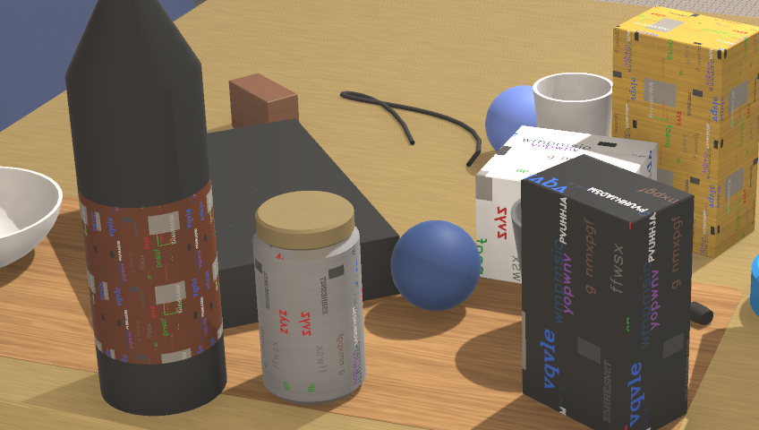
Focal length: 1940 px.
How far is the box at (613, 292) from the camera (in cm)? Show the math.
Physical size ≈ 11.2 cm
Edge pixels: (522, 292), (690, 292)
Size in the image = 690 − 522 = 168 px
Distance = focal length × physical size ÷ size in the image = 1940 × 11.2 ÷ 168 = 129.3 cm
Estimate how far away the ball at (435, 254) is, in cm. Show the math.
Physical size ≈ 6.5 cm
Edge pixels: (435, 220), (435, 310)
Size in the image = 310 − 220 = 90 px
Distance = focal length × physical size ÷ size in the image = 1940 × 6.5 ÷ 90 = 140.1 cm
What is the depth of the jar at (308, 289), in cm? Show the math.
Physical size ≈ 14.4 cm
Edge pixels: (303, 190), (315, 404)
Size in the image = √((315 − 303)² + (404 − 190)²) = 214 px
Distance = focal length × physical size ÷ size in the image = 1940 × 14.4 ÷ 214 = 130.5 cm
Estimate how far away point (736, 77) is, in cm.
144.9
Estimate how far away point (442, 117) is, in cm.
177.1
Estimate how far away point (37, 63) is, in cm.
200.2
